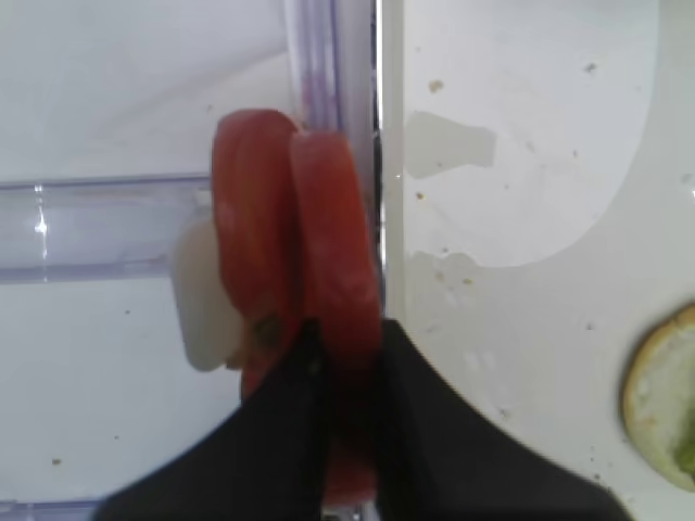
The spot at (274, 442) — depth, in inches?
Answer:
The camera is 2.8 inches from the spot at (274, 442).
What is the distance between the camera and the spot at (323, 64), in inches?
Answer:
6.2 inches or so.
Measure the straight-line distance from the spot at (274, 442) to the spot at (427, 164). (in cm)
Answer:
approx 11.4 centimetres
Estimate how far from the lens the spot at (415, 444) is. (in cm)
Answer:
6.9 centimetres.
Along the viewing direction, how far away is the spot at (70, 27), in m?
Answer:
Maybe 0.152 metres.
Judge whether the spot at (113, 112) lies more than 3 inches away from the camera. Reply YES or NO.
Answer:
YES
